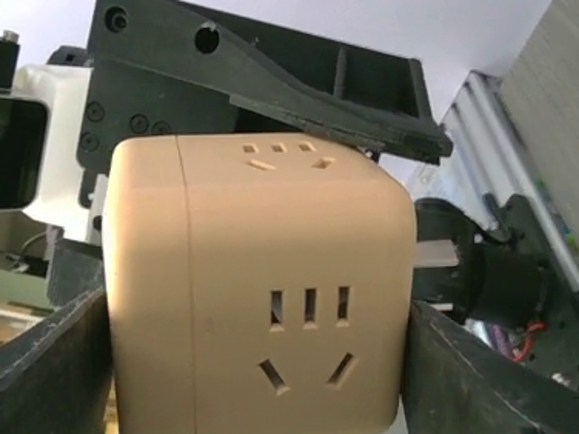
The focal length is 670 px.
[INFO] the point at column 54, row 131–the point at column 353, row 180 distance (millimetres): 148
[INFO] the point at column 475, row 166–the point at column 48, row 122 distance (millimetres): 549
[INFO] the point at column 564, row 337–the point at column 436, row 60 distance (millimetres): 366
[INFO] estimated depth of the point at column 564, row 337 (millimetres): 498
